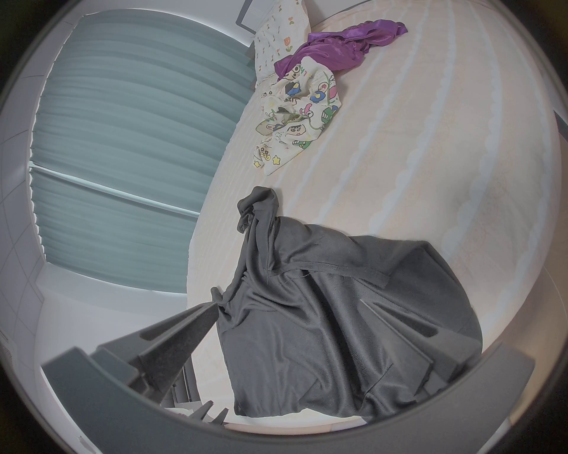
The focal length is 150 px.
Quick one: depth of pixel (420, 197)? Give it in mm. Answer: about 123 mm
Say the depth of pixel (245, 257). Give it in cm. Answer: about 35.8 cm
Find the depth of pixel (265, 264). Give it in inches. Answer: about 10.8 in
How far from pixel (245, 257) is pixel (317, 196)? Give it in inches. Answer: about 8.8 in
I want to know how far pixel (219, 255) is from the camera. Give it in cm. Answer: about 55.2 cm
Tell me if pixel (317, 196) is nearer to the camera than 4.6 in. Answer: no
